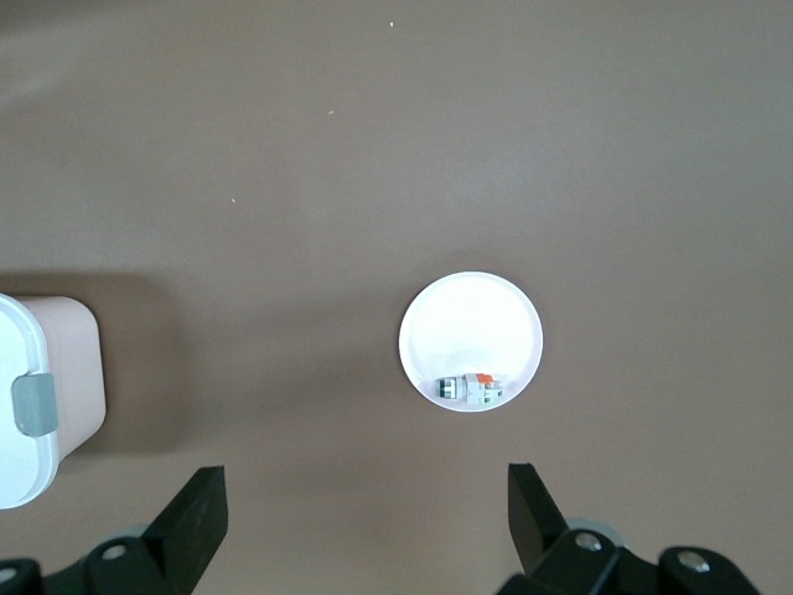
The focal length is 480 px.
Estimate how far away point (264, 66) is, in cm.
59.8
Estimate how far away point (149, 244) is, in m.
0.629
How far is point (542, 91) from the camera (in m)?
0.598
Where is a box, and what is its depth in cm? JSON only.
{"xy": [36, 397], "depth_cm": 49.1}
